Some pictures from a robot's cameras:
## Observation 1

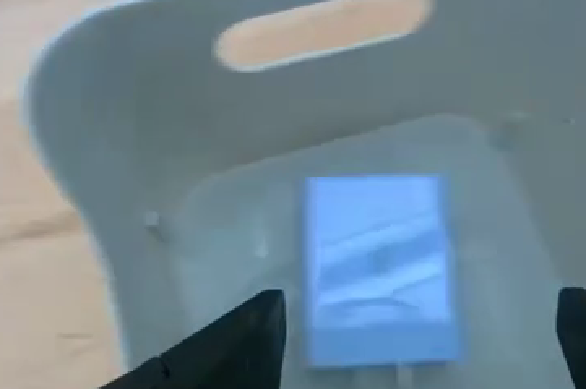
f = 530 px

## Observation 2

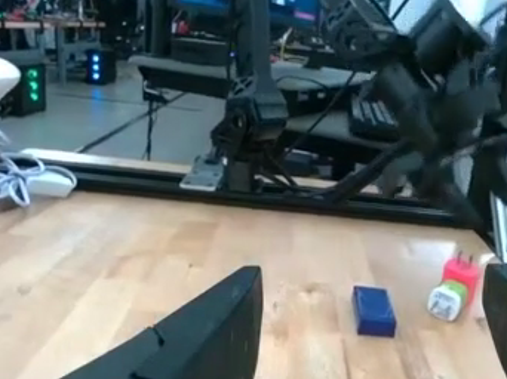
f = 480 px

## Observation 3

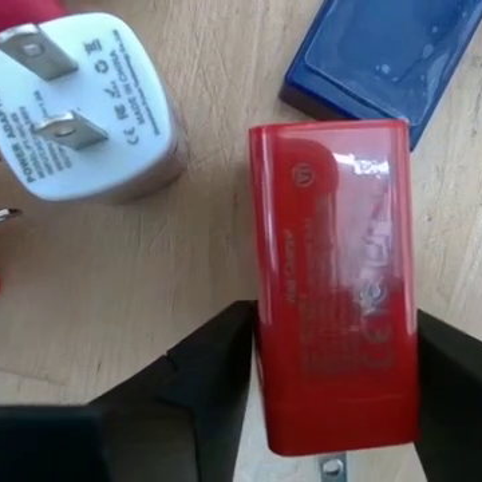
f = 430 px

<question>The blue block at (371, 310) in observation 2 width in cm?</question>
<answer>3.6</answer>
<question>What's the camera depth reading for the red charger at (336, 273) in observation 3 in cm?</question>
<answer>7.6</answer>
